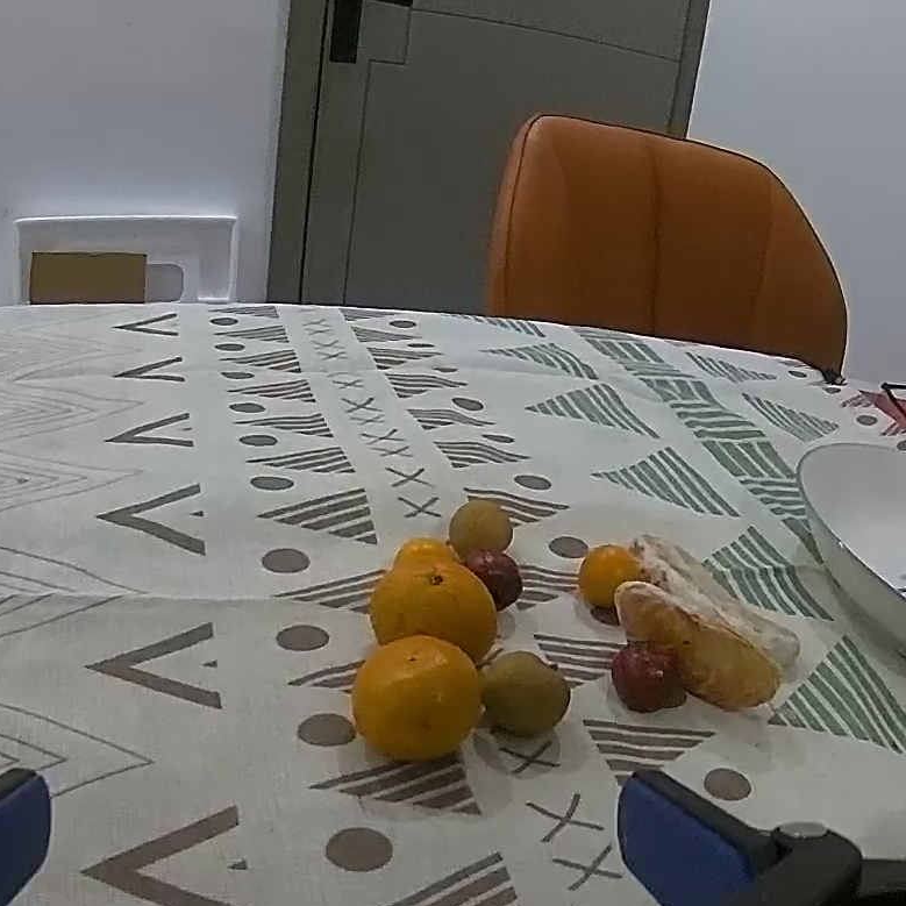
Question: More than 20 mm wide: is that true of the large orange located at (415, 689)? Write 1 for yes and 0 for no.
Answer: 1

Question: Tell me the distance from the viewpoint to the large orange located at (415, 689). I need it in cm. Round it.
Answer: 25 cm or so.

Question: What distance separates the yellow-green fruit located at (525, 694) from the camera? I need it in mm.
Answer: About 267 mm from the camera.

